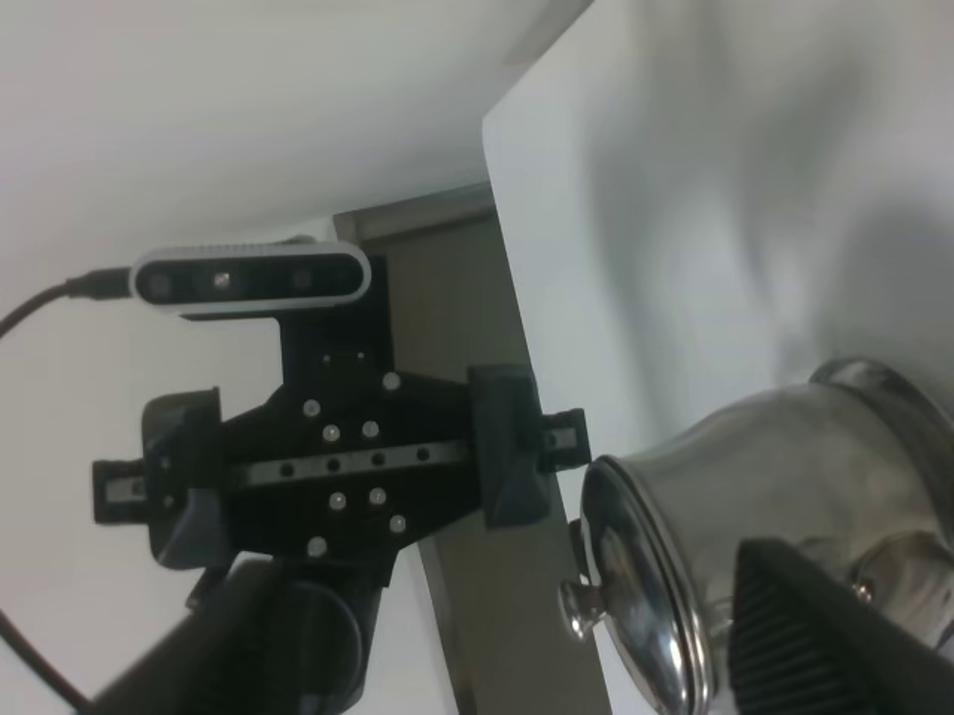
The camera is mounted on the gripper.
Checking alignment with the stainless steel teapot: does the arm go left or right?
Options: right | left
right
Which way, and how far, should the hand shift sideways to be centered on the knobbed lid?
Options: right 39 mm | left 39 mm
right 39 mm
Is the round lid knob located at (582, 602) sitting left or right of the fingertips?
Options: right | left
right
how far ahead of the gripper tips is the stainless steel teapot along its axis
Options: 886 mm | 112 mm | 223 mm | 445 mm
112 mm
